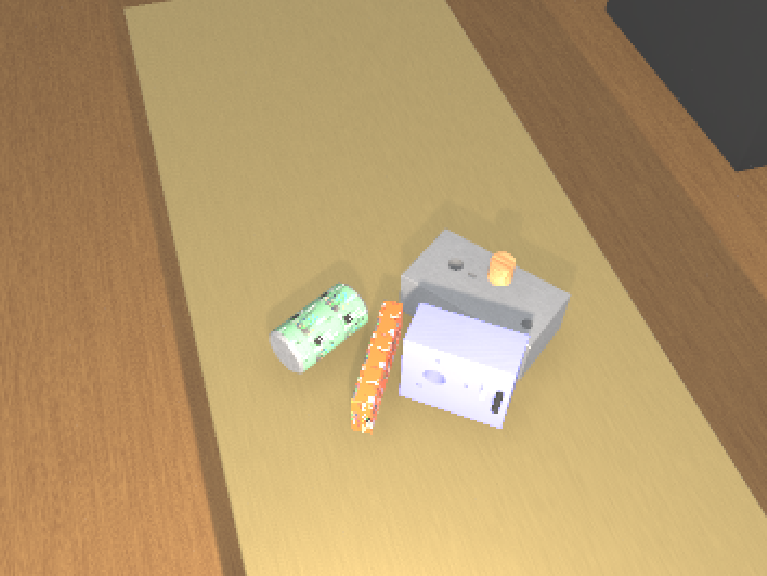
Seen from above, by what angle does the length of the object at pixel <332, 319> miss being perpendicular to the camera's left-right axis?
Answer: 43 degrees
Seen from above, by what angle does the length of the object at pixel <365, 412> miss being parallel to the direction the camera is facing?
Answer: 13 degrees
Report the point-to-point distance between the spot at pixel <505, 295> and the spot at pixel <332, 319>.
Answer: 0.225 m
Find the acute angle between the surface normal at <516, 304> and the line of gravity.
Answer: 0 degrees
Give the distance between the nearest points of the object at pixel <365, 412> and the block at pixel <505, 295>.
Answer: 0.035 m
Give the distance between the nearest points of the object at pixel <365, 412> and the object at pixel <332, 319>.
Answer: 0.019 m
